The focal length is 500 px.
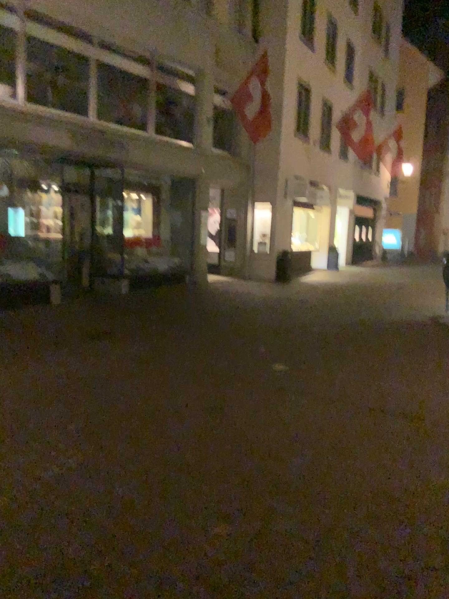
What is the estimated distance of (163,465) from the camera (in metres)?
3.40

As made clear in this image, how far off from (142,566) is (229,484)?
84 centimetres

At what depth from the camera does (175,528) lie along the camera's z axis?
2.65 metres

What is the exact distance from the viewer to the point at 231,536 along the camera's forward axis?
101 inches

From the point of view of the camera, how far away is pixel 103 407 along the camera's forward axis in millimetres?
4664

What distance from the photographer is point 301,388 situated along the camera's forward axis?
16.1 ft

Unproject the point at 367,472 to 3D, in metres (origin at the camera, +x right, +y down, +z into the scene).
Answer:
(0.91, 1.14, 3.16)

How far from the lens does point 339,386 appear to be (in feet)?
16.2

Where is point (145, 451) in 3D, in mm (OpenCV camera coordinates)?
(-576, 1163, 3639)

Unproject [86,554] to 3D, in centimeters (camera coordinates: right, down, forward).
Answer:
(-68, 130, 247)

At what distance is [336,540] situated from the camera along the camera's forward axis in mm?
2479

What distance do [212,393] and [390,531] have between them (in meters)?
2.58

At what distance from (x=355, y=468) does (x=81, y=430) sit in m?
2.21

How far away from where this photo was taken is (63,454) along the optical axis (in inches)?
144

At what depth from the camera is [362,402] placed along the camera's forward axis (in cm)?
446
